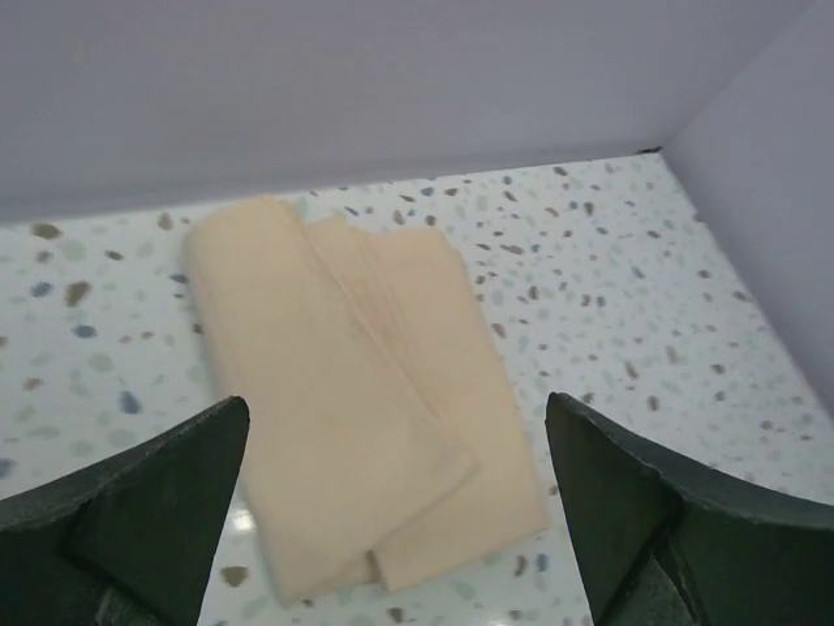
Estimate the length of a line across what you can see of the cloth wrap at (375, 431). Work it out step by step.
Physical size ≈ 35.6 cm
Opposite edges: (315, 222), (419, 581)
Apparent size = √((419 - 315)² + (581 - 222)²) = 374 px
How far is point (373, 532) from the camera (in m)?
0.396
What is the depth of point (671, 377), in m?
0.615
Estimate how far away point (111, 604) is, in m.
0.081
